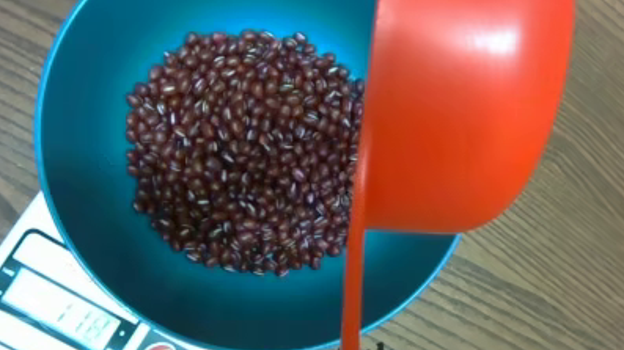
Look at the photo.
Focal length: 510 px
depth check: pixel (205, 121) beyond pixel (568, 335)? Return a boolean. -> False
farther from camera: pixel (618, 109) or pixel (131, 168)? -> Pixel (618, 109)
Estimate how far from the lens pixel (359, 35) is. Use metres. -> Roughly 0.251 metres
